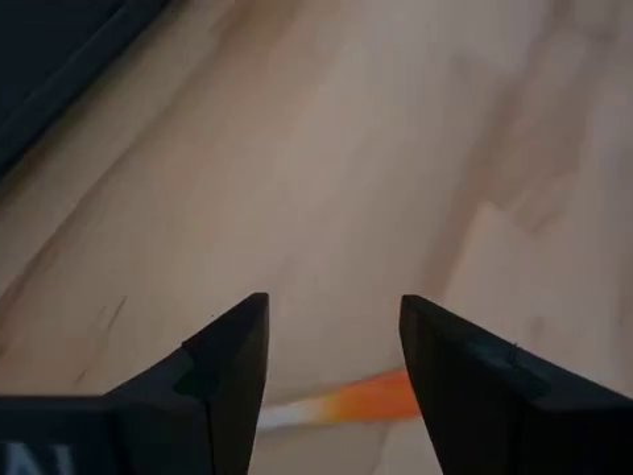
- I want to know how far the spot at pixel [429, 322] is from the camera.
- About 8.8 centimeters.
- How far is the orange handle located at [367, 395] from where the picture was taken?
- The camera is 16.3 centimeters from the orange handle located at [367, 395].
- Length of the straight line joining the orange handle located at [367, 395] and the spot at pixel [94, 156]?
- Somewhere around 13.3 centimeters.
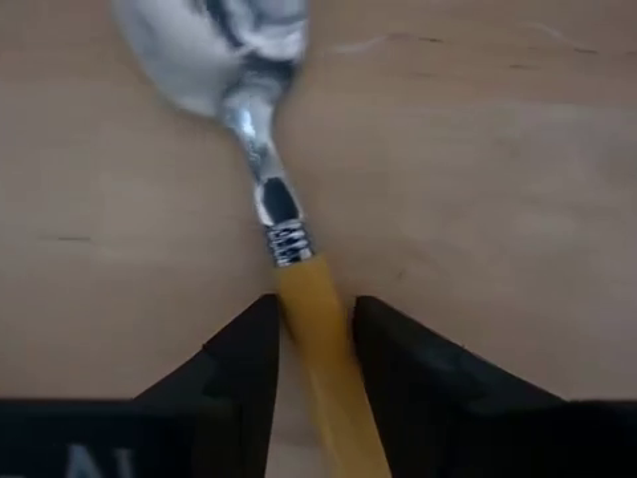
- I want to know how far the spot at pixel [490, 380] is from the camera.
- About 6.6 centimeters.
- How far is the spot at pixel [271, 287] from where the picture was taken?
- The camera is 10.8 centimeters from the spot at pixel [271, 287].
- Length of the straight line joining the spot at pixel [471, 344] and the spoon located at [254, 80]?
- Somewhere around 8.2 centimeters.
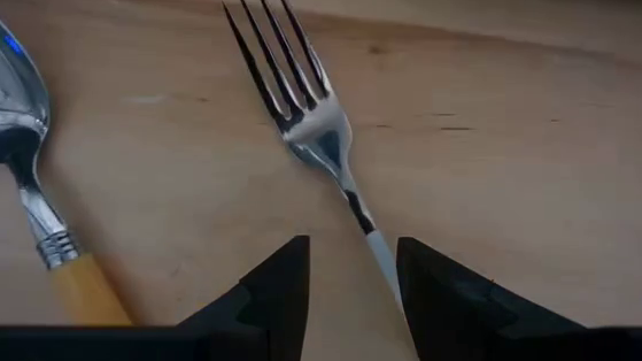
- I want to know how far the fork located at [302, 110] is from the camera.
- About 11.8 centimeters.
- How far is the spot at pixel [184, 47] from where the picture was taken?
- The camera is 11.9 centimeters from the spot at pixel [184, 47].
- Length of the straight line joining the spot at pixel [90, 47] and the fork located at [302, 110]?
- Somewhere around 7.1 centimeters.
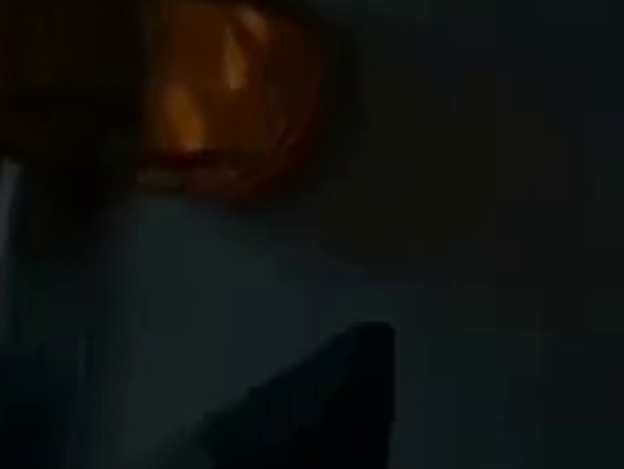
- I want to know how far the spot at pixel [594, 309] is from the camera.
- About 18.5 centimeters.
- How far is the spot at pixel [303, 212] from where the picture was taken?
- The camera is 23.4 centimeters from the spot at pixel [303, 212].
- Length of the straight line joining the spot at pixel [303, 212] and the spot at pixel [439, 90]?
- Somewhere around 4.7 centimeters.
